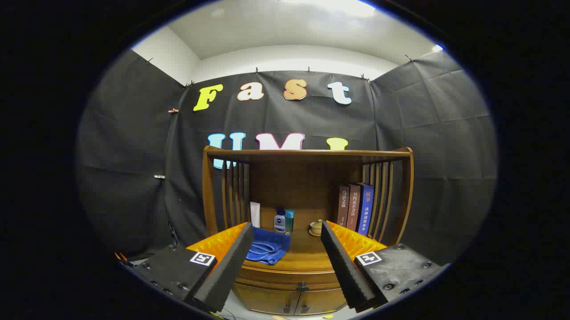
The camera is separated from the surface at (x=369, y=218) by 44.6 cm.
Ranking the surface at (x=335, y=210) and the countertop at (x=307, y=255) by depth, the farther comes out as the surface at (x=335, y=210).
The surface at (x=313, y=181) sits 66.9 cm from the camera.
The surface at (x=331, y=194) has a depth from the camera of 65.3 cm.
